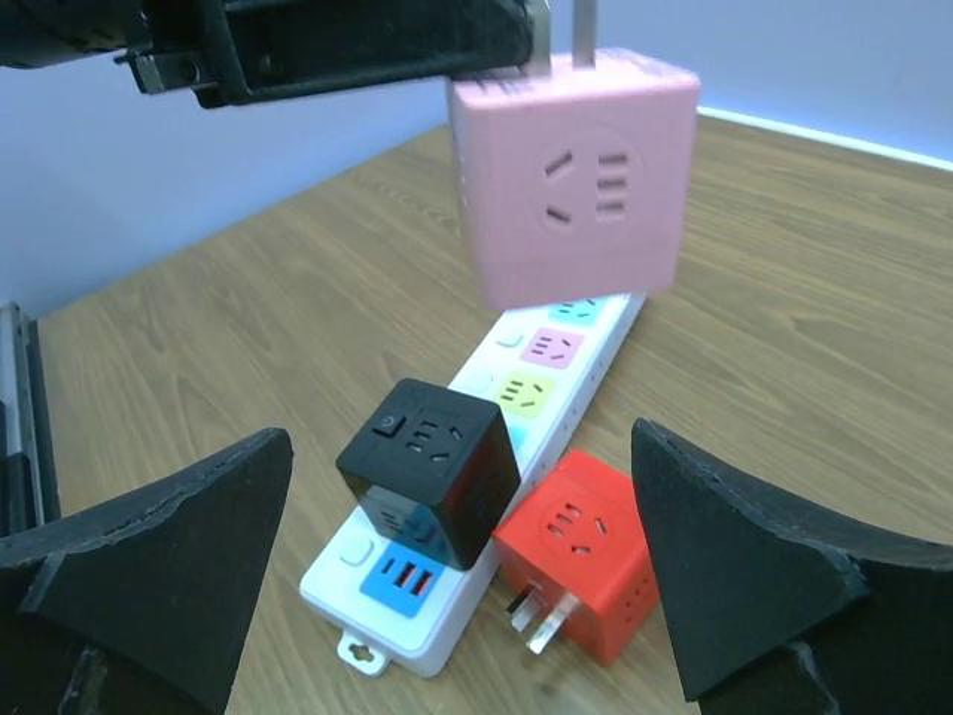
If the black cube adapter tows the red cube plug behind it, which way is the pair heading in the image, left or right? Left
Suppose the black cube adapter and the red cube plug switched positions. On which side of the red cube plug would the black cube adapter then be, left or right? Right
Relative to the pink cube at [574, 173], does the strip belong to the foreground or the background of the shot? The background
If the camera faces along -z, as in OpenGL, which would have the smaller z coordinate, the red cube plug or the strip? The strip
